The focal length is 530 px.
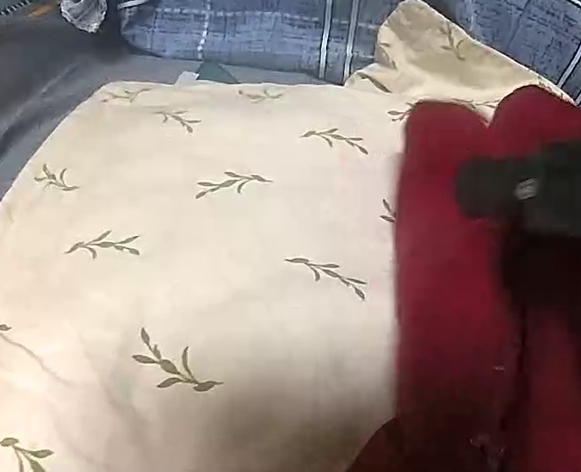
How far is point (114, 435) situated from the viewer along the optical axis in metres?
0.10

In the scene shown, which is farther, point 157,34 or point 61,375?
point 157,34

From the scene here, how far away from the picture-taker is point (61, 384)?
10.9cm

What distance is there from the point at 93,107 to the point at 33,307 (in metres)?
0.12

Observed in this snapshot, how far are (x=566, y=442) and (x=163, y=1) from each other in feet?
0.94

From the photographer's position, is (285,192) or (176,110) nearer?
(285,192)

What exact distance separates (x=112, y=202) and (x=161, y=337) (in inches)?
2.27

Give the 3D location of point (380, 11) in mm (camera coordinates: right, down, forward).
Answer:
(42, -120, 259)

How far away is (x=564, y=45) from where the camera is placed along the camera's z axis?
0.24m

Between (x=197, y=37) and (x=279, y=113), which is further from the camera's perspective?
(x=197, y=37)

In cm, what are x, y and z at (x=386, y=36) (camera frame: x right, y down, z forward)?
(4.7, -10.7, 26.4)

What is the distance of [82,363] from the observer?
11.4cm

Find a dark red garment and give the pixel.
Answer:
(576, 409)

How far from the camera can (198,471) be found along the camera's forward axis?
9.7cm

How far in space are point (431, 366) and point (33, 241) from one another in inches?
4.66

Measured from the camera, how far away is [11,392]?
0.11 m

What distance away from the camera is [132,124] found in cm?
20.1

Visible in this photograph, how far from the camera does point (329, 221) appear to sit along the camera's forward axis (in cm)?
16.0
